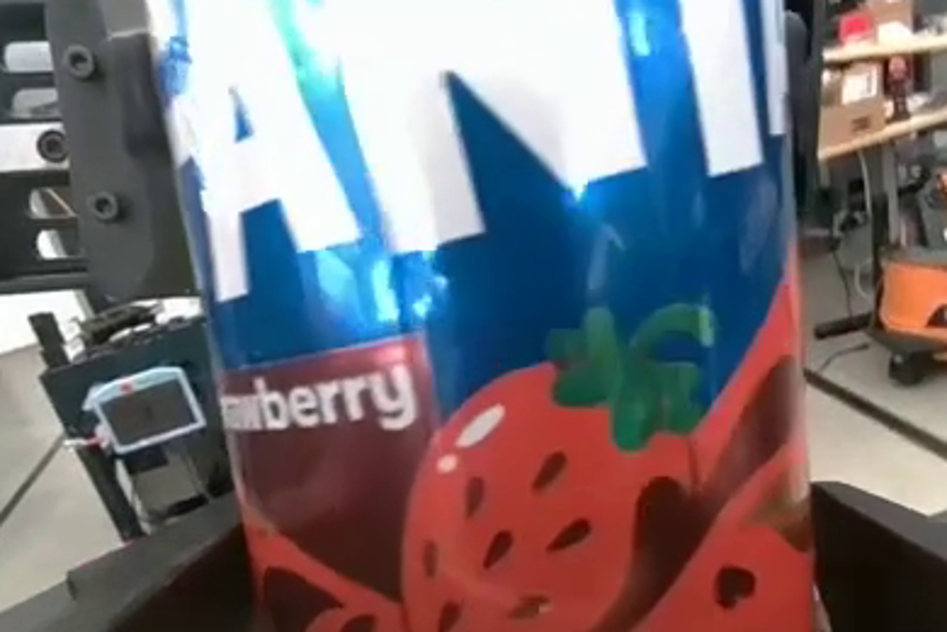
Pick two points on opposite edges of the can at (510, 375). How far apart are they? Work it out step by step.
True span ≈ 6.1 cm
Opposite edges: (221, 396), (802, 354)
Span in the image = √((802 - 221)² + (396 - 354)²) = 583 px
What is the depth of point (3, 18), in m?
0.154
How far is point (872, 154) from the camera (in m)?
3.047
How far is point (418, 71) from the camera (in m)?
0.066
